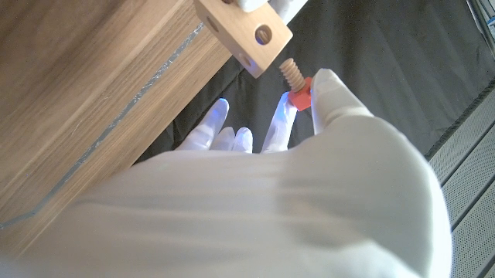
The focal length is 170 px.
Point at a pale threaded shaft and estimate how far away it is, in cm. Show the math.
Pixel: (289, 69)
Endpoints: (285, 61), (300, 89)
Size in the image = sqrt((300 - 285)^2 + (89 - 61)^2) = 32 px
Actual size: about 2.2 cm
Distance = focal length * actual size / size in the image = 170 * 2.2 / 32 = 11.7 cm
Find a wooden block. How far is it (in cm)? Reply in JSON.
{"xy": [253, 33], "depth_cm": 11.0}
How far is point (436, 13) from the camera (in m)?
0.647
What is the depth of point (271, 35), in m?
0.112
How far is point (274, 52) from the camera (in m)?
0.114
